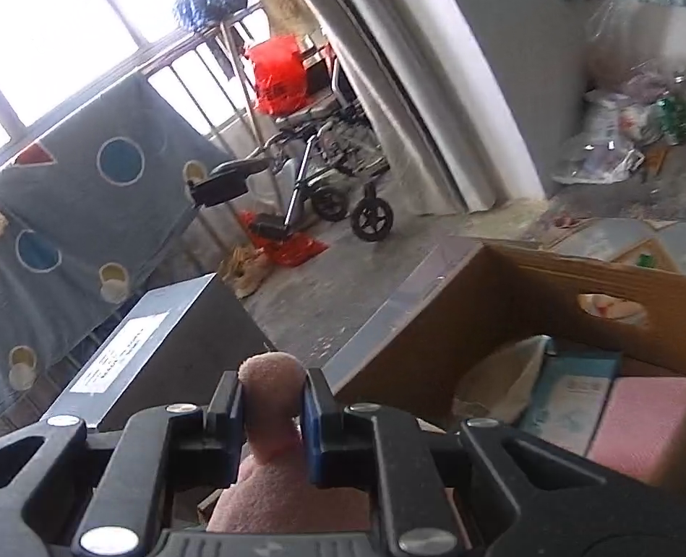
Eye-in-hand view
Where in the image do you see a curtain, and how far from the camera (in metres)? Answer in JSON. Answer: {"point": [376, 55], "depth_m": 1.7}
